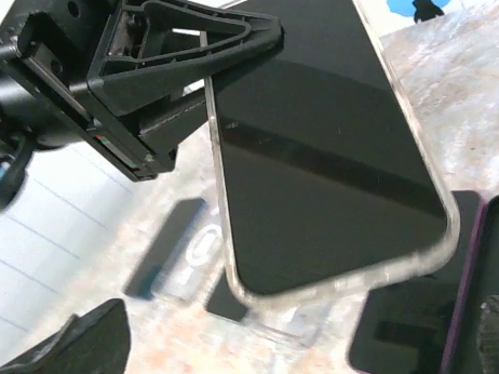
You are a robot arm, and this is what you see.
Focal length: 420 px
camera image wise should i go up or down to be aiming at the cased phone @ (324,133)
=> Direction: up.
How far must the end effector move forward until its tips are level with the cased phone @ (324,133) in centimeters?
=> Around 7 centimeters forward.
